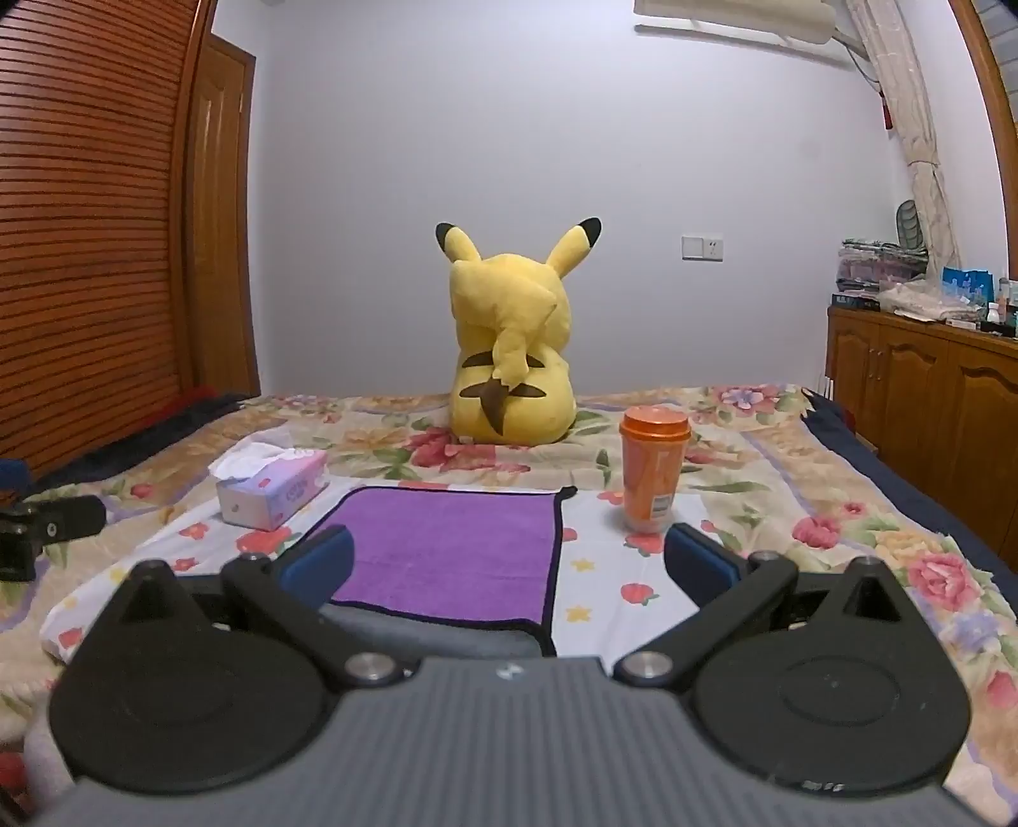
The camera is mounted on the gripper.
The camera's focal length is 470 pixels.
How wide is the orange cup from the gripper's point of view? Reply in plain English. It's about 65 mm across.
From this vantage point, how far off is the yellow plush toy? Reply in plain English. 782 mm or so.
